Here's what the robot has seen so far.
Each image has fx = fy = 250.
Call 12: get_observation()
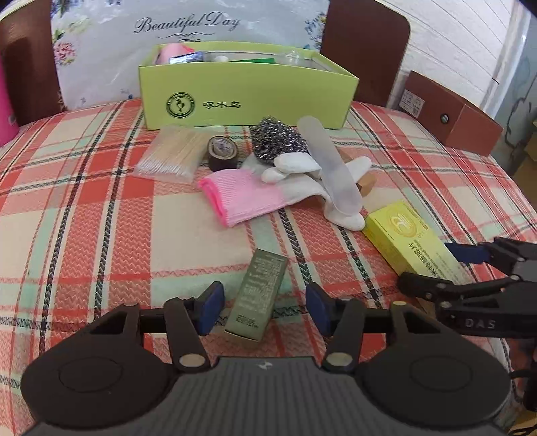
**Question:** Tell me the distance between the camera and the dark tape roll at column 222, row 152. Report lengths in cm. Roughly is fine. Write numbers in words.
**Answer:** Twenty-four centimetres.

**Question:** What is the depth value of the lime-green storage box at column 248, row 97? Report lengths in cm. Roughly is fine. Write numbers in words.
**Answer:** Twenty-eight centimetres.

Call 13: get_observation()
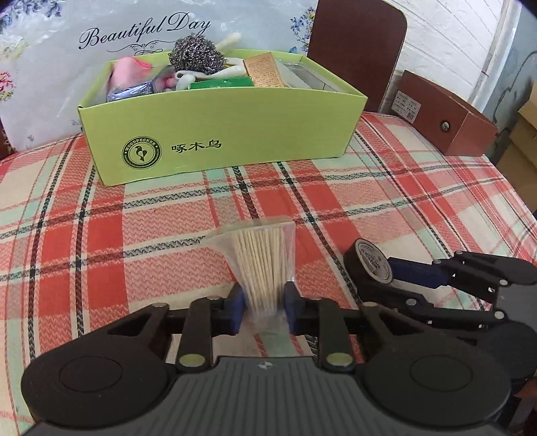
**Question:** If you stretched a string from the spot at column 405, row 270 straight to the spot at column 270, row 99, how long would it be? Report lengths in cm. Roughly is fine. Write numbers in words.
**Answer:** Nineteen centimetres.

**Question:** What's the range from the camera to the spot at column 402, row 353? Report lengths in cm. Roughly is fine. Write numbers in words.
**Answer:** Six centimetres.

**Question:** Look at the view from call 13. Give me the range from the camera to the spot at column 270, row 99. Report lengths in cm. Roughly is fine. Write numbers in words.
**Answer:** Twenty centimetres.

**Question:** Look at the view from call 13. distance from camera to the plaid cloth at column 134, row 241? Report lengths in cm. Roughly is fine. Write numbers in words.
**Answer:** Eighteen centimetres.

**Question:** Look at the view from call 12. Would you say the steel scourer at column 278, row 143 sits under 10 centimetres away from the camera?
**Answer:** No.

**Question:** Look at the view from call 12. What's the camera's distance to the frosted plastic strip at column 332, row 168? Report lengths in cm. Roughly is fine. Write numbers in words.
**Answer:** Twenty-three centimetres.

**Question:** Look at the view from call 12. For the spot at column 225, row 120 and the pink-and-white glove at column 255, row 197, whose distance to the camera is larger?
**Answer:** The spot at column 225, row 120.

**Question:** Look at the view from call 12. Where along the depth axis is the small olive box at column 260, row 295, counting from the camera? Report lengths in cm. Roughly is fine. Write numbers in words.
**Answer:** Fourteen centimetres.

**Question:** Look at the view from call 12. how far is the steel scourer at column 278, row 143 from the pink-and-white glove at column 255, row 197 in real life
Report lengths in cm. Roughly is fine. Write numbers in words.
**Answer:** Six centimetres.

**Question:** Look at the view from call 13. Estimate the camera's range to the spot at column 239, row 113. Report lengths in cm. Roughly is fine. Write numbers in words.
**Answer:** Twenty centimetres.

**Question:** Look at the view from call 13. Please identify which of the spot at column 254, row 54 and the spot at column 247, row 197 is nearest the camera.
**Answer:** The spot at column 247, row 197.

